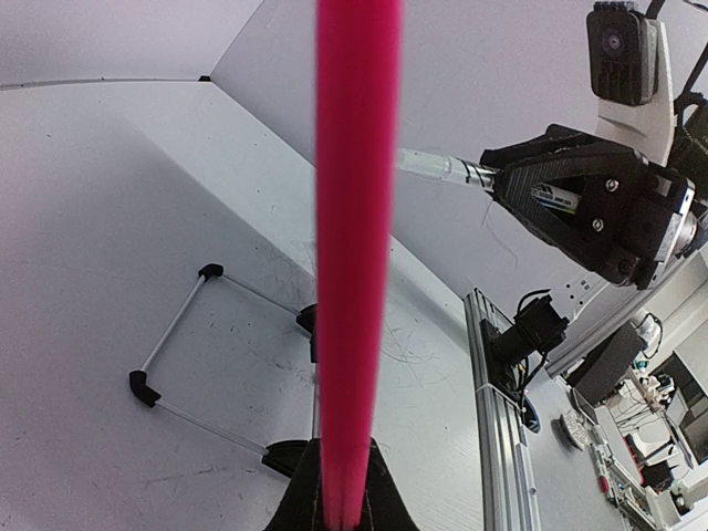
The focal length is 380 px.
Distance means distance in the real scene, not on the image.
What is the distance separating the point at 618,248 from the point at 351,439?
0.18m

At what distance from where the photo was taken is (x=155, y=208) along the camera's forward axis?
33.7cm

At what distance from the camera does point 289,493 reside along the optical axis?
0.07 m

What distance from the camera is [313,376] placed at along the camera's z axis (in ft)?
1.08

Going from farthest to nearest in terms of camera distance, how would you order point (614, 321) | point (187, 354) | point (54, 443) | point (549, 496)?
point (614, 321) → point (549, 496) → point (187, 354) → point (54, 443)

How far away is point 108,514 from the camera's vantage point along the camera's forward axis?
0.455ft

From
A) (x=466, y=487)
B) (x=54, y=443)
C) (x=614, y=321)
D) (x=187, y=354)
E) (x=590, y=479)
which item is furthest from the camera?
(x=614, y=321)

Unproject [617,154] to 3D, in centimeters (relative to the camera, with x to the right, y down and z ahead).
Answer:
(13.2, -5.0, 14.4)

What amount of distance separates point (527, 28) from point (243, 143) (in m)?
0.56

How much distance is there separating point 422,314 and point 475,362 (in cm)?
12.7

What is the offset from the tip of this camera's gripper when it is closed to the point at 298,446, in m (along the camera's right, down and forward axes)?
(-0.035, 0.088, 0.161)

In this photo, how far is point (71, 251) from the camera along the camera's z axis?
23.4cm

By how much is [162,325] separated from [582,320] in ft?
2.84

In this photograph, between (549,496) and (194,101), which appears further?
(194,101)

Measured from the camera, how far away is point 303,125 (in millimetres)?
732

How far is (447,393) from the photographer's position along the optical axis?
462 mm

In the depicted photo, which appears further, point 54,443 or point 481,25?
point 481,25

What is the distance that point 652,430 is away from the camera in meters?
2.17

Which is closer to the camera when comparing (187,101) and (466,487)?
(466,487)

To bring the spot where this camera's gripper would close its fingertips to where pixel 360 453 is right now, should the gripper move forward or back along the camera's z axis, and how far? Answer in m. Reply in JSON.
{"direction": "back", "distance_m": 0.039}

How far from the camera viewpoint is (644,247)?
15.3 centimetres

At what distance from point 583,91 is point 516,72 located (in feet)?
0.47

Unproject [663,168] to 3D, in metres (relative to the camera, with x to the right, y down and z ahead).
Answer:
(0.171, -0.048, 0.148)

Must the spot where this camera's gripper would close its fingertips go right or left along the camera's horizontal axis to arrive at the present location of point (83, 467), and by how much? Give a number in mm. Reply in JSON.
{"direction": "left", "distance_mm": 141}

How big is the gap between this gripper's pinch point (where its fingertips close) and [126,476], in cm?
15.6

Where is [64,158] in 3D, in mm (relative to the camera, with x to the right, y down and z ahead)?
(-269, -96, 284)

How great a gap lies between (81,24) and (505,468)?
786 millimetres
